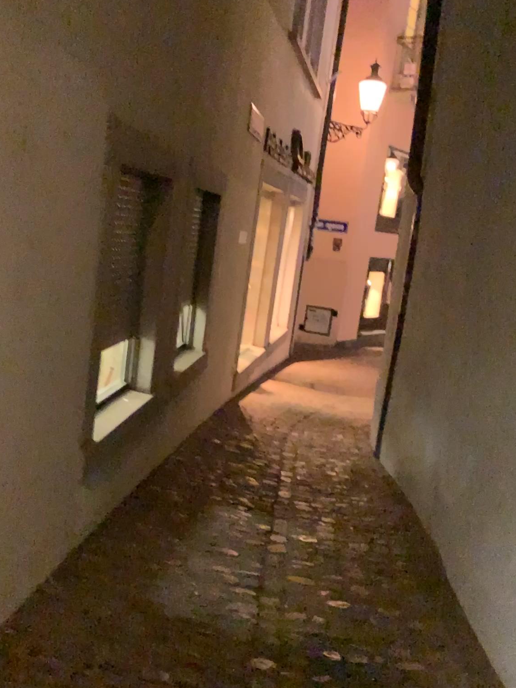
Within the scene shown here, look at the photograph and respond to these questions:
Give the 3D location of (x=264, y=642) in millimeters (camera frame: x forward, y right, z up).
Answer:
(2537, 23, -1046)

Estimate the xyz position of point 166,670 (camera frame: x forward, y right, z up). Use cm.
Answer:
(228, -29, -103)

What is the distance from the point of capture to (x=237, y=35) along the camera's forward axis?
4.86 meters

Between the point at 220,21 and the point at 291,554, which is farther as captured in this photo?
the point at 220,21

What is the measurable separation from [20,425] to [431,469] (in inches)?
94.7

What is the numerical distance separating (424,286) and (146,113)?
229cm

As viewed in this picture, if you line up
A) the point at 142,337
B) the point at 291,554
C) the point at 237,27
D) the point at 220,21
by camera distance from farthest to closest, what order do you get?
the point at 237,27, the point at 220,21, the point at 142,337, the point at 291,554

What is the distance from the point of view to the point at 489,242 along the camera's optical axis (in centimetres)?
339

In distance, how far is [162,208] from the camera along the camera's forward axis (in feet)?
12.6

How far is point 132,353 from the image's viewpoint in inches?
147

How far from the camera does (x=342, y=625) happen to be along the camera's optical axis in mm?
2726

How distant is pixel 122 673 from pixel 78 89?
187 centimetres

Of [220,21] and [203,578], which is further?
[220,21]

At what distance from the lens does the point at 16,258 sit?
209 cm

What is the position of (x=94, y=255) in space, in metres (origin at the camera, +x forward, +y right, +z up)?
(2.80, -0.64, 0.35)

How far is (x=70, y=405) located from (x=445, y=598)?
1.73 m

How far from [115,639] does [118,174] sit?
195 centimetres

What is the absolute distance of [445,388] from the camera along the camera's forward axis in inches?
155

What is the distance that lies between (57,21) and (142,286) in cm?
176

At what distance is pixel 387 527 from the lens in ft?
12.7

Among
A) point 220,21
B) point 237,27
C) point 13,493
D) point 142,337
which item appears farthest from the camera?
point 237,27

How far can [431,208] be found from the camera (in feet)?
14.8

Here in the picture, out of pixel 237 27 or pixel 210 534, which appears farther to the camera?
pixel 237 27
